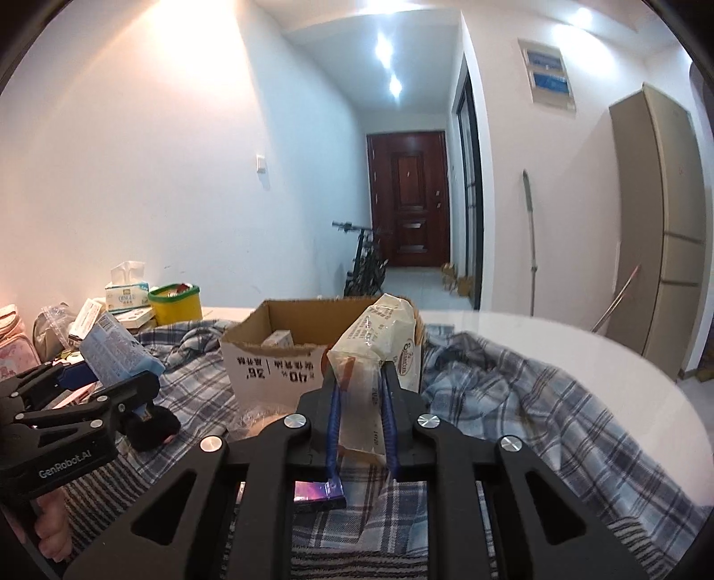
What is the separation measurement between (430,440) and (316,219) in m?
2.210

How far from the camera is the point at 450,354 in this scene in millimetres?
357

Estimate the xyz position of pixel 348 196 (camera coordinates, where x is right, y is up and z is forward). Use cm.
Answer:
(-8.3, 115.8, 300.2)

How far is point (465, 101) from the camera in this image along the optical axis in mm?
2079

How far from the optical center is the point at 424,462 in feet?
0.201

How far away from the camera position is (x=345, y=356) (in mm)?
110

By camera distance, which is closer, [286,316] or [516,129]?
[286,316]

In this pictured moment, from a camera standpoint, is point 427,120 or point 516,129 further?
point 427,120

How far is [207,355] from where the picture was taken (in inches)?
17.02

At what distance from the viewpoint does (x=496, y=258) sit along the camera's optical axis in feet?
4.619

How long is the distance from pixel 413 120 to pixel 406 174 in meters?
0.912

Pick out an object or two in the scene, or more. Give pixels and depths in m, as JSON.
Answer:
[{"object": "cream bag", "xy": [379, 344], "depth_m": 0.119}]

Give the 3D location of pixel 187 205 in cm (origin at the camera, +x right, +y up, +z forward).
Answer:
(-66.6, 36.6, 89.1)

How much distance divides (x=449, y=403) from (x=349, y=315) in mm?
182

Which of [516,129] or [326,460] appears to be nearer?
[326,460]

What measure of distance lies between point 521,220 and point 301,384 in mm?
1526

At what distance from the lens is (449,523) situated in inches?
1.51

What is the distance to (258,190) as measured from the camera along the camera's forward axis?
136.1 cm
